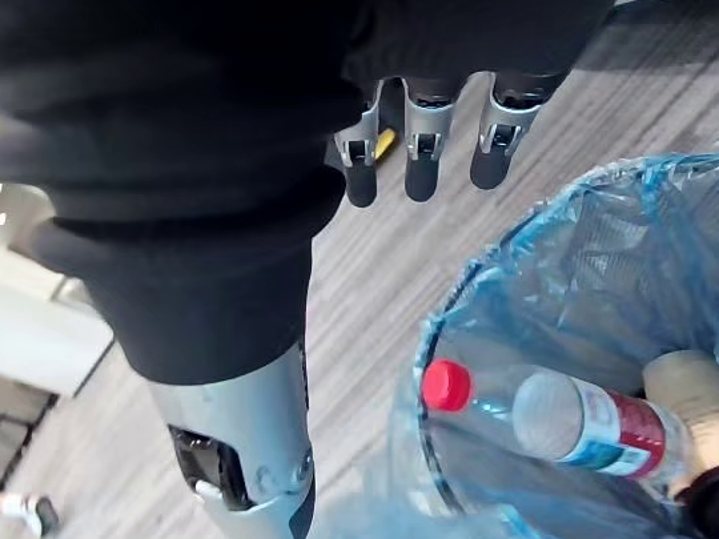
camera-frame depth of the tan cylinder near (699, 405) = 31.4 cm
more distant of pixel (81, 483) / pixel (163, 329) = pixel (81, 483)
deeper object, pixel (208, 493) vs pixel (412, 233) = pixel (412, 233)
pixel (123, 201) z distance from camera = 4.8 cm
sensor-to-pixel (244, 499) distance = 8.2 cm
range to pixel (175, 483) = 96.5 cm
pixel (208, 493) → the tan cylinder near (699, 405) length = 38.4 cm
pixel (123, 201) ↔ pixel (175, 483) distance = 113.5 cm
